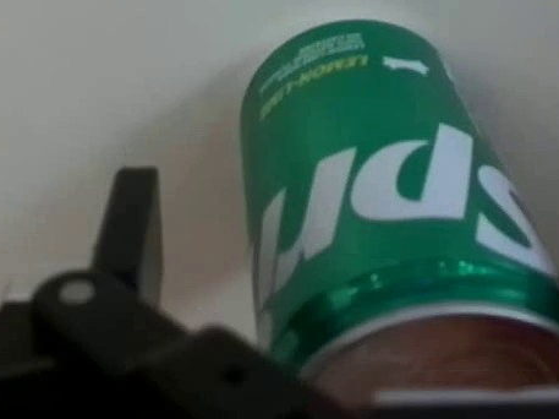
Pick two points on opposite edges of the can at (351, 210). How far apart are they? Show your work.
Physical span ≈ 5.1 cm
Edges: (248, 220), (516, 196)
Span in the image = √((516 − 248)² + (220 − 196)²) = 269 px
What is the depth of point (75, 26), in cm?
21.9
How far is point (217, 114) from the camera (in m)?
0.23
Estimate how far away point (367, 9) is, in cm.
21.9
